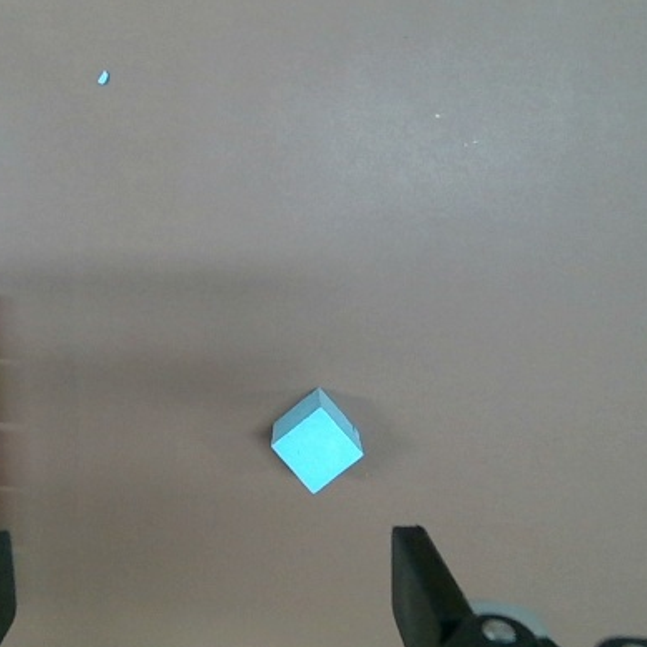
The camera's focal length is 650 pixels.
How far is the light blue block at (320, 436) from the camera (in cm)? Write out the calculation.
Real size: about 6.6 cm
Endpoints: (288, 465), (344, 417)
Apparent size = sqrt((344 - 288)^2 + (465 - 417)^2) = 74 px
Depth = focal length * real size / apparent size = 650 * 6.6 / 74 = 58.0 cm
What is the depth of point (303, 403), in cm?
61.1
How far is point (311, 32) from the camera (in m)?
0.571
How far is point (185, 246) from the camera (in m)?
0.613
